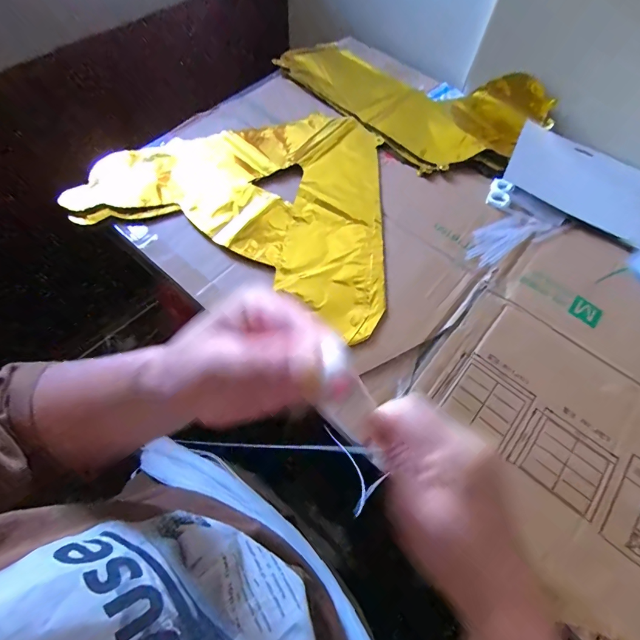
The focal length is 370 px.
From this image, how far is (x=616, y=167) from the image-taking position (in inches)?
21.94

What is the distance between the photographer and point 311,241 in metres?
0.452

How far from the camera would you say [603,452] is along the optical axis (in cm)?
36.2

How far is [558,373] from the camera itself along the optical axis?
39.5 cm

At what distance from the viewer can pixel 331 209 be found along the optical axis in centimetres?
47.3

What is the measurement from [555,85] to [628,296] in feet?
1.273

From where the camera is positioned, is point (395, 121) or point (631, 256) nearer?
point (631, 256)

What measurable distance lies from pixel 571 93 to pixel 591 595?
69.1 centimetres

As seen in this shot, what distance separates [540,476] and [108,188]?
0.601m

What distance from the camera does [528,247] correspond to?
0.478 metres

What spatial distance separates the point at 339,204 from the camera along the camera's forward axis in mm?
482

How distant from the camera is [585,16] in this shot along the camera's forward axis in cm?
54.2

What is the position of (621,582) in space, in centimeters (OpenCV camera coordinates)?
(25.8, 22.4, 31.5)

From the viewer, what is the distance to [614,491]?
0.347 meters

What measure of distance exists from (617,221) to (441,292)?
0.283 meters

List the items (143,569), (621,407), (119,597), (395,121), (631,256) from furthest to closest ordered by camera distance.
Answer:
1. (395,121)
2. (631,256)
3. (621,407)
4. (143,569)
5. (119,597)

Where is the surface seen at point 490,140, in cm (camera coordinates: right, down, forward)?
(25.2, -26.5, 54.5)

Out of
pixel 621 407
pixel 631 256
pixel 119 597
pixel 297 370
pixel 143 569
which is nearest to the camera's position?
pixel 297 370

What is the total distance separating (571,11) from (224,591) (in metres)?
0.843

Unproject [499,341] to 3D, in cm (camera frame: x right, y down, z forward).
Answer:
(19.9, 2.4, 40.9)

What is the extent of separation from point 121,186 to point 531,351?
1.814ft

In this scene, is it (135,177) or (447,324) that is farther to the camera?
(135,177)
